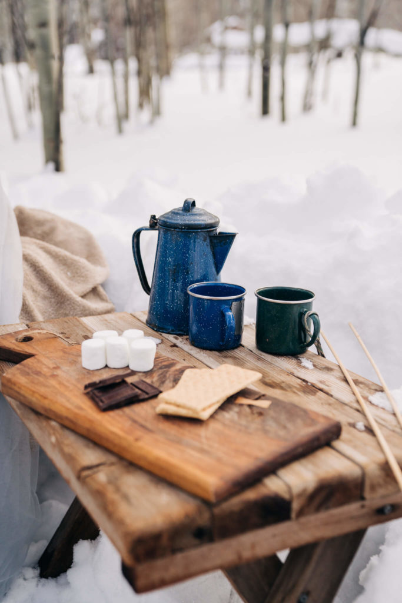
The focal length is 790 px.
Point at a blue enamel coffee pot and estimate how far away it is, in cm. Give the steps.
Pixel: (180, 262)
Endpoints: (158, 330), (199, 208)
Size in the image = √((199 - 158)² + (330 - 208)²) = 129 px
Physical size ≈ 18.3 cm
Depth = focal length × physical size / size in the image = 790 × 18.3 / 129 = 112.1 cm
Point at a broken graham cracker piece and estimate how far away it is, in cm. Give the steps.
Pixel: (204, 391)
Endpoints: (156, 410), (259, 373)
Size in the image = √((259 - 156)² + (410 - 373)²) = 109 px
Physical size ≈ 12.4 cm
Depth = focal length × physical size / size in the image = 790 × 12.4 / 109 = 89.9 cm
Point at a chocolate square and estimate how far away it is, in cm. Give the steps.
Pixel: (120, 393)
Endpoints: (86, 395), (160, 390)
Size in the image = √((160 - 86)² + (395 - 390)²) = 74 px
Physical size ≈ 8.4 cm
Depth = focal length × physical size / size in the image = 790 × 8.4 / 74 = 89.7 cm
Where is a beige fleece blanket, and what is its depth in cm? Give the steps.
Pixel: (60, 268)
Endpoints: (35, 209), (79, 315)
Size in the image = √((79 - 35)² + (315 - 209)²) = 115 px
Physical size ≈ 23.5 cm
Depth = focal length × physical size / size in the image = 790 × 23.5 / 115 = 161.4 cm
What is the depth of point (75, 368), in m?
0.985
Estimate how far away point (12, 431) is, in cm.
119.3
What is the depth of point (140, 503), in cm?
76.1
